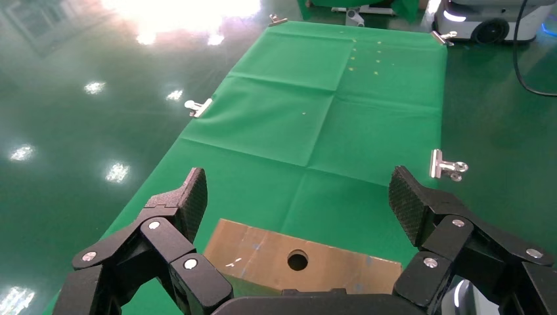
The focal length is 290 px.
Give me the range from the camera to the point at (434,96). Answer in inches.
=> 28.0 inches from the camera.
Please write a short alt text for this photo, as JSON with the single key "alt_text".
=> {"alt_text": "Black gripper fingers above a green sheet with metal clips and a brown box-like object with a round hole"}
Could you check if the point at (310,100) is closer to the camera than 19 inches?
=> no
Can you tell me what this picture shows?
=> A black two-fingered gripper is seen over a green sheet held by metal clips, with a brown box-like object with a round hole between its fingers.
please estimate depth for the cardboard box @ (262,255)
Answer in inches.
=> Its depth is about 10.6 inches.
I need to know: is the point at (125,218) over 30 inches from the camera?
=> no
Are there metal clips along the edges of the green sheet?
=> Yes, there are.
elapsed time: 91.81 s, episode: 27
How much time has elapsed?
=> The elapsed time is 91.81 s.
